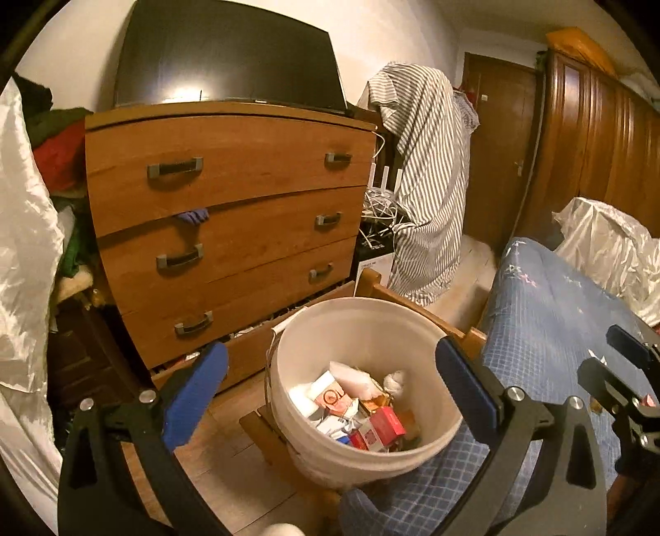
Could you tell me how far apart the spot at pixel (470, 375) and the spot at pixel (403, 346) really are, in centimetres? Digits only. 30.7
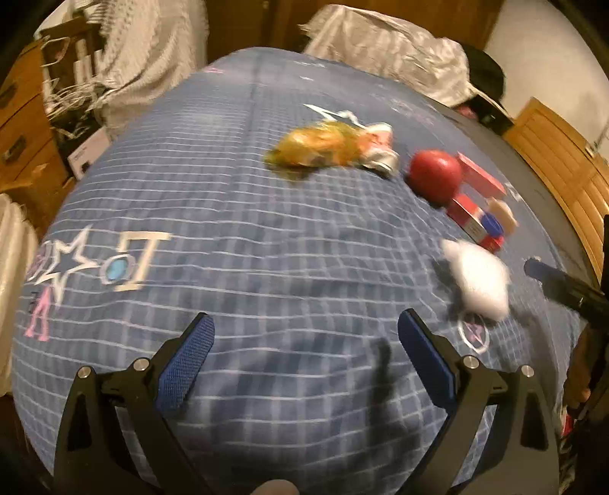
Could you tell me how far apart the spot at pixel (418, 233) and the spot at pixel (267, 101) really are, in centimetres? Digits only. 31.9
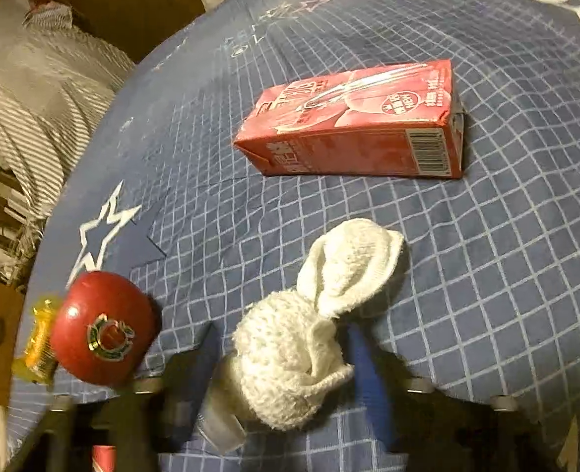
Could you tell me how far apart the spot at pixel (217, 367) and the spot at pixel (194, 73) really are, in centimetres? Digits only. 48.9
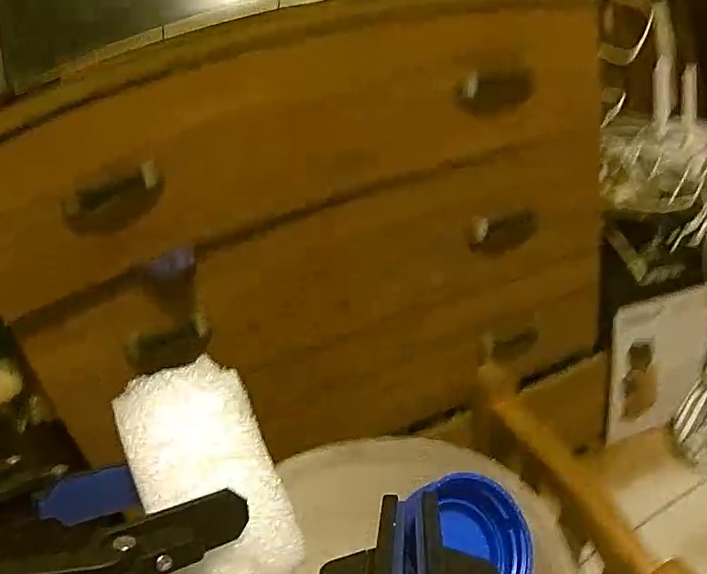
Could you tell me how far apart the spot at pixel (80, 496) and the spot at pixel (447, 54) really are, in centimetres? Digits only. 53.9
